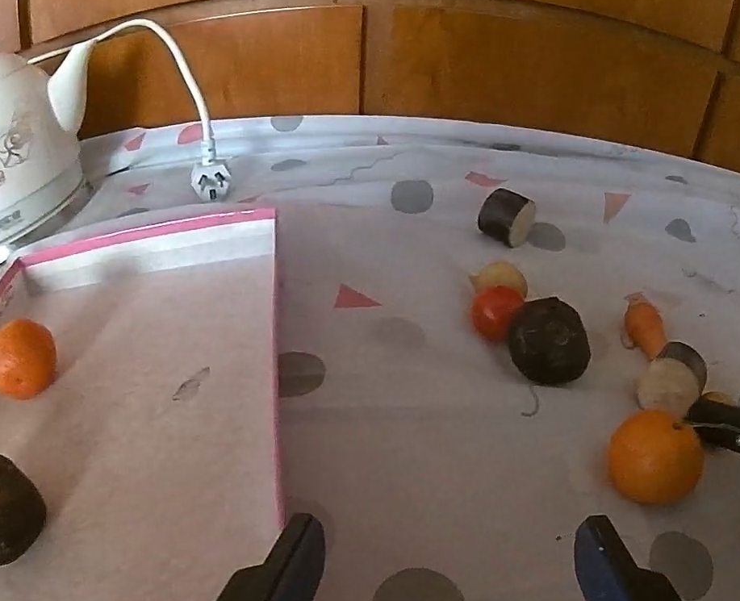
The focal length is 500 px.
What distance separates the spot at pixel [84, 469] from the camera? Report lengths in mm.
176 millimeters
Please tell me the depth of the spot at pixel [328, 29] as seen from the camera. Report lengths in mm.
431 millimeters
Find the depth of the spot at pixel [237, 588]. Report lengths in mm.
79 millimeters
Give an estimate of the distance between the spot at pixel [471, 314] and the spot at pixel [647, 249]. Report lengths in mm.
180 millimeters
